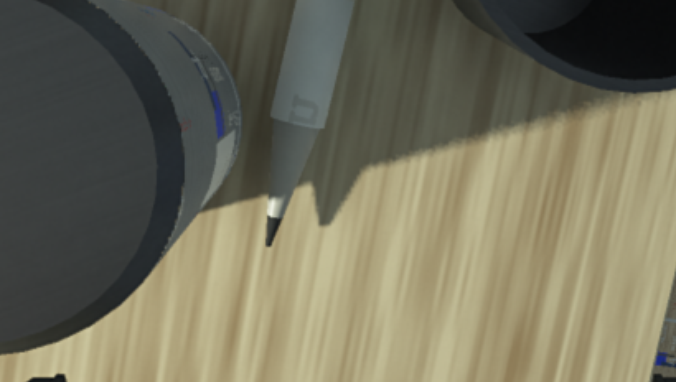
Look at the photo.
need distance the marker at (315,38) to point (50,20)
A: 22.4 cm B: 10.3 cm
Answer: B: 10.3 cm
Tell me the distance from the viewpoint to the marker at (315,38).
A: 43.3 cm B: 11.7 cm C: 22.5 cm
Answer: C: 22.5 cm
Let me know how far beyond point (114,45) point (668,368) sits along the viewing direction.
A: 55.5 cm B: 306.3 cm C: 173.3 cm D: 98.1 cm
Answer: D: 98.1 cm
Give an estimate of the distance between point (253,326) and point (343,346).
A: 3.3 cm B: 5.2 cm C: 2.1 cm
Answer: A: 3.3 cm
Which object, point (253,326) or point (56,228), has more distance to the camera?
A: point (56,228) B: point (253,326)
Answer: B: point (253,326)
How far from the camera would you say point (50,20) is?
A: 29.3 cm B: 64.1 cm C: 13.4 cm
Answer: C: 13.4 cm
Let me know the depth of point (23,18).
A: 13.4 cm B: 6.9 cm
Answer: A: 13.4 cm
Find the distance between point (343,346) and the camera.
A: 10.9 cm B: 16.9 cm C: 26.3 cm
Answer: C: 26.3 cm
